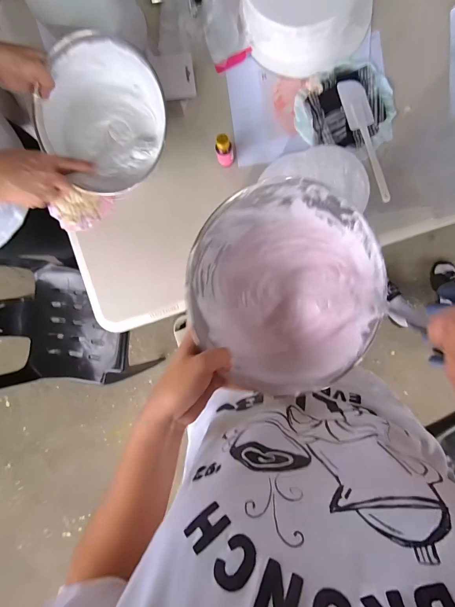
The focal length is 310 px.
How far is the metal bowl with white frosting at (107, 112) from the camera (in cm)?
57.5
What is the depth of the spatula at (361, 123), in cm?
58.5
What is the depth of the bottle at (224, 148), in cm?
57.4
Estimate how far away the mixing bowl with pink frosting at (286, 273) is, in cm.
37.0
